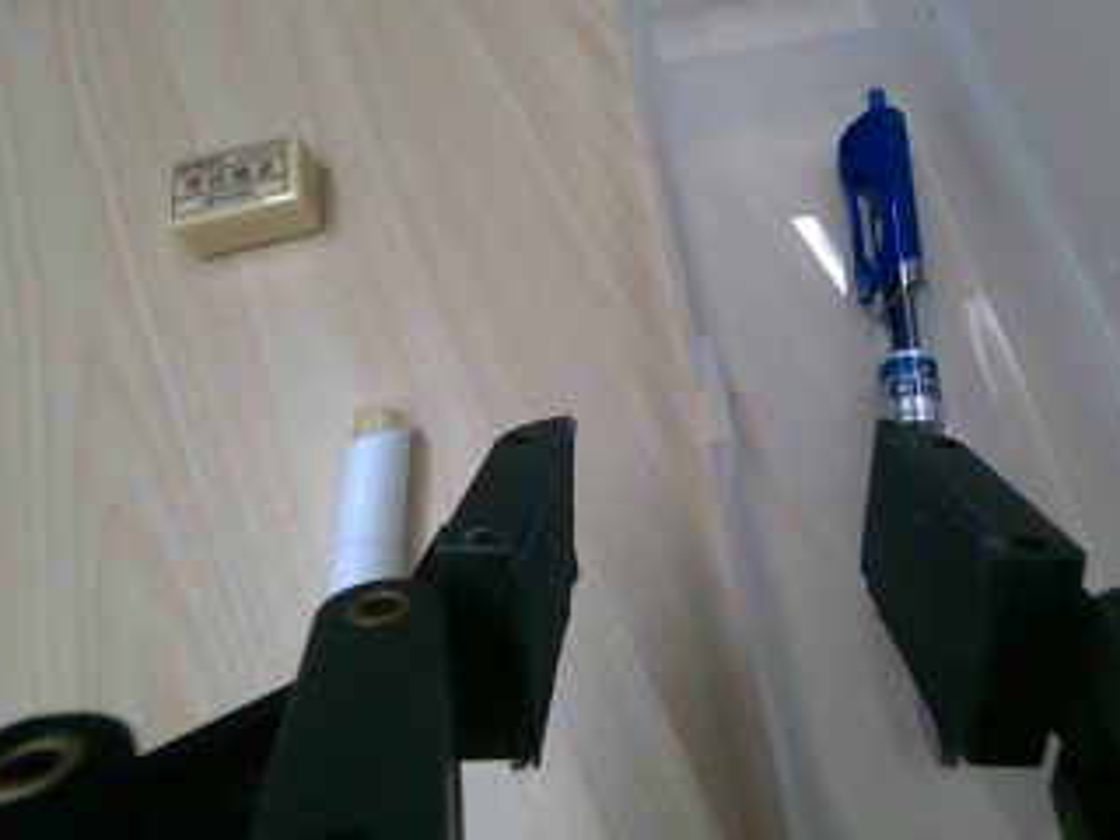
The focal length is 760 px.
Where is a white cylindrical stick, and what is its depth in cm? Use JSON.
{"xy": [376, 460], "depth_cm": 14.9}
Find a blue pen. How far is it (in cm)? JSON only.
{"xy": [876, 180], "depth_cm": 17.0}
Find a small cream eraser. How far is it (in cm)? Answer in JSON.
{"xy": [246, 190], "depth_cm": 17.8}
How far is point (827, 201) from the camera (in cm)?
18.2
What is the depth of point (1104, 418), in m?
0.155
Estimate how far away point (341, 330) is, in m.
0.176
